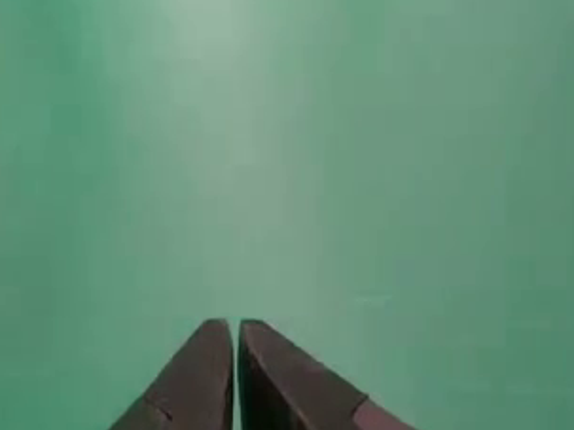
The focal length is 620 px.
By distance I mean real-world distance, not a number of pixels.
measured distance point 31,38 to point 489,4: 7.7 inches
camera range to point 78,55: 10.4 inches
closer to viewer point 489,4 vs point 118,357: Point 118,357
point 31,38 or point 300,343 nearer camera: Point 300,343
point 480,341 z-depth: 8.0 inches
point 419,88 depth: 9.7 inches
